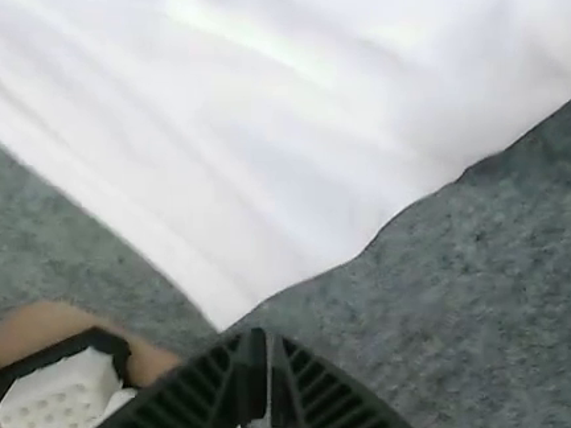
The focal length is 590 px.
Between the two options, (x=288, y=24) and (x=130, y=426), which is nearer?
(x=130, y=426)

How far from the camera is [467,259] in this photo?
0.18m

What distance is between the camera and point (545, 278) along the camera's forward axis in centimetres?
17.7

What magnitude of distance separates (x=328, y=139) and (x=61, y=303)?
120 mm

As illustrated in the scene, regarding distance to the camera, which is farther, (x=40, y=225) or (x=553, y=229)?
(x=40, y=225)

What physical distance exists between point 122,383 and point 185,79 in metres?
0.13

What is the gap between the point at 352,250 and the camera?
183 mm

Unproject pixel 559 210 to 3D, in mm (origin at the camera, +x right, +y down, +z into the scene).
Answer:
(76, -1, 164)

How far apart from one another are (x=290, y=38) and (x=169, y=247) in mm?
80

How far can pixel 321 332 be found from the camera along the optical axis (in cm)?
20.4

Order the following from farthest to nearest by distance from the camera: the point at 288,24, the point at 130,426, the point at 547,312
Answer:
the point at 547,312, the point at 288,24, the point at 130,426

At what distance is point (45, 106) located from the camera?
17.6 cm

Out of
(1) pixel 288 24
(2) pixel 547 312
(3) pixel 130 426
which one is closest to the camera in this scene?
(3) pixel 130 426

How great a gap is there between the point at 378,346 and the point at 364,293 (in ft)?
0.08

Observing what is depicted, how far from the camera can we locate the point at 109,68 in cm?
16.6

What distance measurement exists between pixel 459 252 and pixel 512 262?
16 millimetres

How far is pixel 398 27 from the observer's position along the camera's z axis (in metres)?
0.15

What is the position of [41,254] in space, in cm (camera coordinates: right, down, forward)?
(-8.3, 1.4, 20.7)

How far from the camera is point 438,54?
0.15 m

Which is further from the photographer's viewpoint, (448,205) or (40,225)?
(40,225)

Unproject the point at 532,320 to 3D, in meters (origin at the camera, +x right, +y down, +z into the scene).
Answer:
(0.078, 0.034, 0.186)

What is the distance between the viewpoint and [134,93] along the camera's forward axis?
6.64 inches

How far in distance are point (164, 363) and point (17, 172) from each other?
0.291 ft
